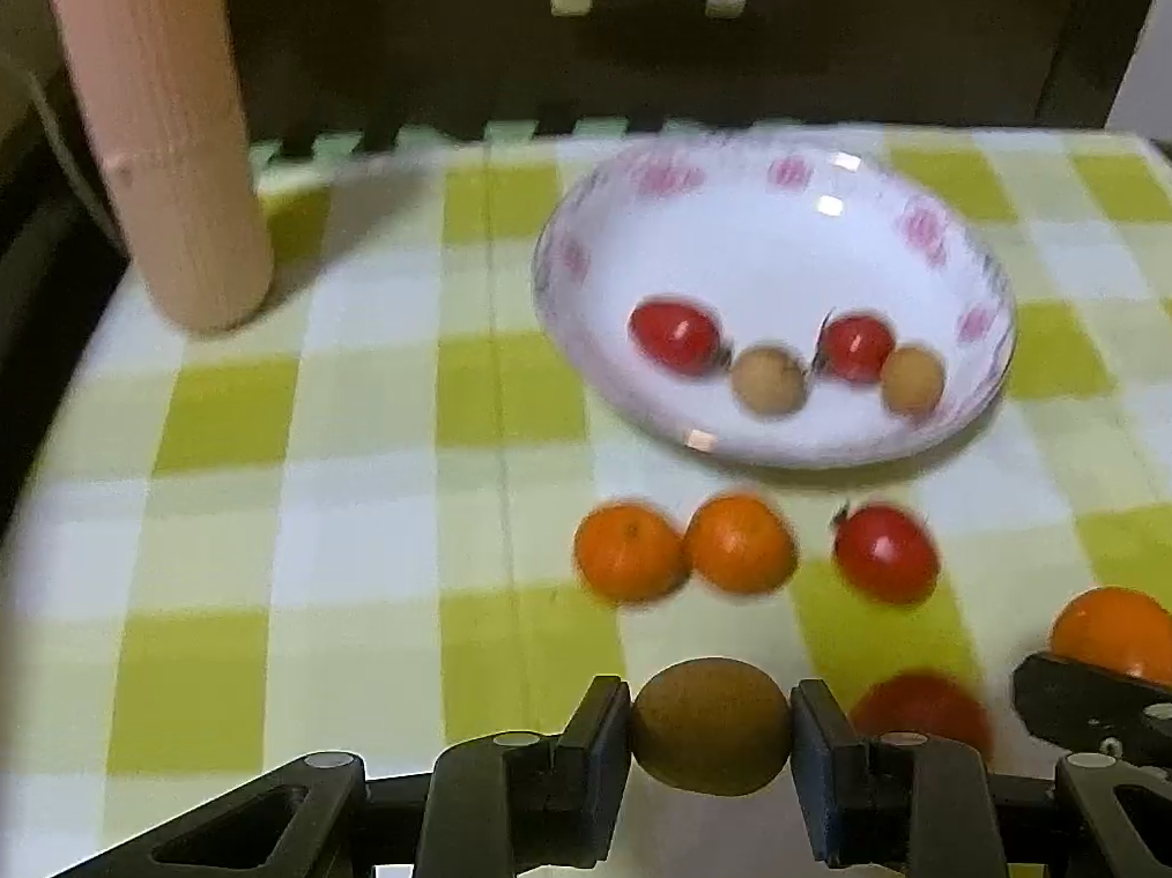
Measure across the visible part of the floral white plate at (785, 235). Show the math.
Real span ≈ 17.8 cm
Edges: (535, 250), (1011, 352)
Span in the image = √((1011 − 535)² + (352 − 250)²) = 487 px
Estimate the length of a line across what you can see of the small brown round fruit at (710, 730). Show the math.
Real span ≈ 2.3 cm
Edges: (710, 659), (710, 794)
Span in the image = 794 − 659 = 135 px
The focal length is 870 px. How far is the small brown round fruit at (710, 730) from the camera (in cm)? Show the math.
Distance = focal length × real span ÷ span in the image = 870 × 2.3 ÷ 135 = 14.8 cm
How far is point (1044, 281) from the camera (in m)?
0.37
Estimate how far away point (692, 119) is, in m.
0.42
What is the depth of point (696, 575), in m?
0.27
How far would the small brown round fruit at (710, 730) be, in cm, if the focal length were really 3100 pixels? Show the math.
Distance = focal length × real span ÷ span in the image = 3100 × 2.3 ÷ 135 = 52.8 cm
